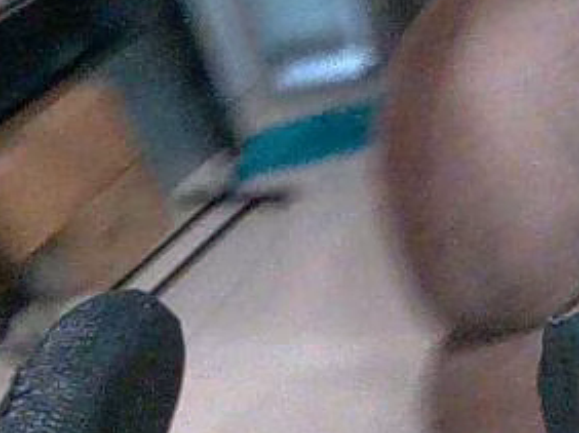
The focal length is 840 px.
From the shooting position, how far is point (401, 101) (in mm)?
805

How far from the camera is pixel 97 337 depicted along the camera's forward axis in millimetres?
85

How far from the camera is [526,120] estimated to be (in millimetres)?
799

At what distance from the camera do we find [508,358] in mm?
784

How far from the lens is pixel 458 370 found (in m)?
0.806

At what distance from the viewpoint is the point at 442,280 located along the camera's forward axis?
78.3cm

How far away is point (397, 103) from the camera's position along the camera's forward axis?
0.806 meters
